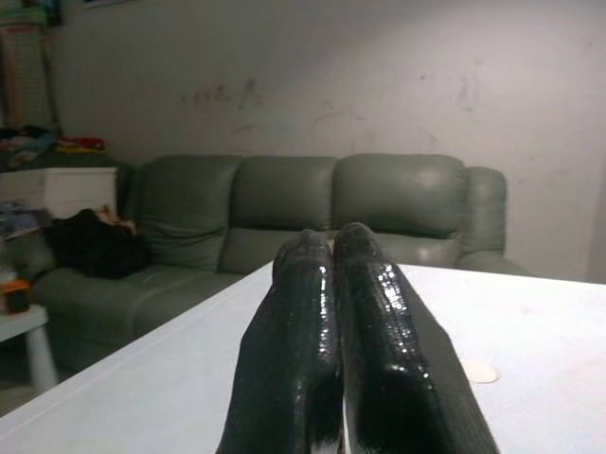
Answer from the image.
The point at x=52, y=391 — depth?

about 36.2cm

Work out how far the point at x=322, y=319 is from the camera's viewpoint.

about 6.5cm

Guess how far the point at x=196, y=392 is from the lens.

about 36.2cm

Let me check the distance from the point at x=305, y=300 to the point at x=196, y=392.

about 34.5cm

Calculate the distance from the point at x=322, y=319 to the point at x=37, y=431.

about 36.0cm

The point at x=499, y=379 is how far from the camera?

about 39.0cm

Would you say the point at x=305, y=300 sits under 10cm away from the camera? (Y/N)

Y

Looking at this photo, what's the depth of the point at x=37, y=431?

about 30.9cm

